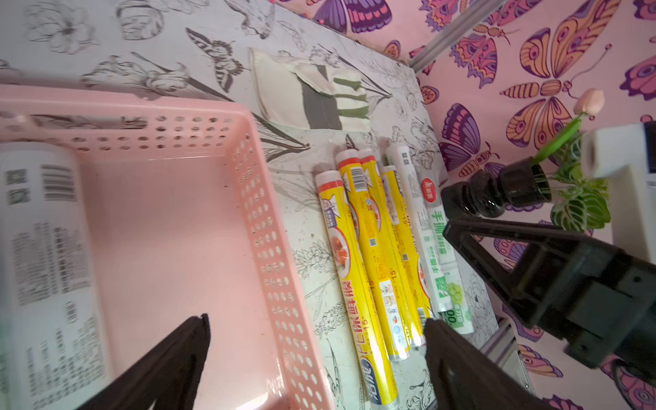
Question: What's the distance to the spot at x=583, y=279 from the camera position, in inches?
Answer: 5.5 in

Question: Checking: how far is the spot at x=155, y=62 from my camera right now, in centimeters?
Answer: 28.2 cm

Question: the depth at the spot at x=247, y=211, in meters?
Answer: 0.275 m

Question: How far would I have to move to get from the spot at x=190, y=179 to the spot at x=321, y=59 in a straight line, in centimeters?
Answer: 35.2 cm

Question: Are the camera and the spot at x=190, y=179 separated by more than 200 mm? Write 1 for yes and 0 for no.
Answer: 1

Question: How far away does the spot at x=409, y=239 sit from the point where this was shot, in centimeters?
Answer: 39.9 cm

